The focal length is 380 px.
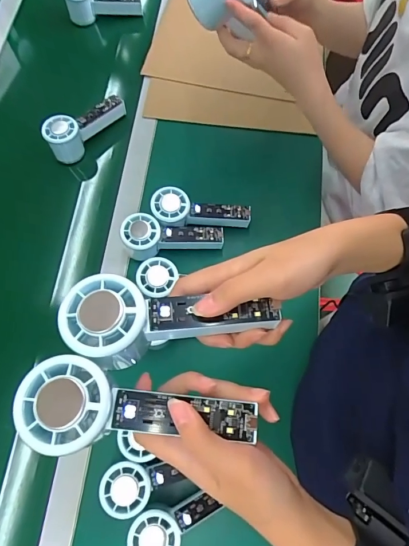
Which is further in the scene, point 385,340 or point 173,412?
point 385,340

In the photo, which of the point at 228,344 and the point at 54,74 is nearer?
the point at 228,344

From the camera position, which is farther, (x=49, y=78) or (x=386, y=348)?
(x=49, y=78)

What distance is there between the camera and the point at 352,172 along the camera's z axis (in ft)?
1.862

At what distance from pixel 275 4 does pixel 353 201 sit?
1.132 feet

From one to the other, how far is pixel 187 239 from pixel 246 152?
0.251 meters

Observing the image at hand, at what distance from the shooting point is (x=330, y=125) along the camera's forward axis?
0.539 meters

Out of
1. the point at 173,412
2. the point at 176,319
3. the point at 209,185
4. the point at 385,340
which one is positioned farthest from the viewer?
the point at 209,185

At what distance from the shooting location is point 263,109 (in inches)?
27.19

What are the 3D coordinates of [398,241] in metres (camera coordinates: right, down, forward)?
(0.149, -0.024, 0.288)

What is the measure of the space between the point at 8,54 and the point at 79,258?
603mm

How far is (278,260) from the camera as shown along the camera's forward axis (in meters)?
0.262

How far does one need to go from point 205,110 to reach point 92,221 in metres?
0.312

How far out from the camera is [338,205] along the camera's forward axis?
727mm

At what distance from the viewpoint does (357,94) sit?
1.968 feet

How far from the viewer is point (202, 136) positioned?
686mm

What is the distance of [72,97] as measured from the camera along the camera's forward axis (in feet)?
2.952

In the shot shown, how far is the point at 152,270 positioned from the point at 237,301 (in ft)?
0.924

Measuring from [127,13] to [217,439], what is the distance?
81.0 centimetres

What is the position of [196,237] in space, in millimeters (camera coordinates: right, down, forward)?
(-12, -53, 563)

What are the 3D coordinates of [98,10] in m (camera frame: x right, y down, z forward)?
(-0.207, -0.510, 0.723)

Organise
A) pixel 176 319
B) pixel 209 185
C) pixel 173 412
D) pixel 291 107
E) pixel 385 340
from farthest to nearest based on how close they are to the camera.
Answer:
pixel 209 185 > pixel 291 107 > pixel 385 340 > pixel 176 319 > pixel 173 412

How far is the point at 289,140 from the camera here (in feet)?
2.204
